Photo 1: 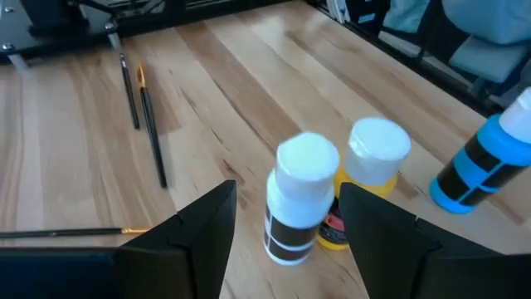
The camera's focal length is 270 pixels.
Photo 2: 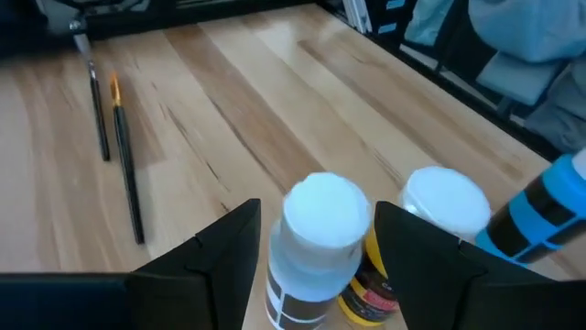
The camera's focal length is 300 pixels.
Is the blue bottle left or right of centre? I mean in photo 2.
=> Right.
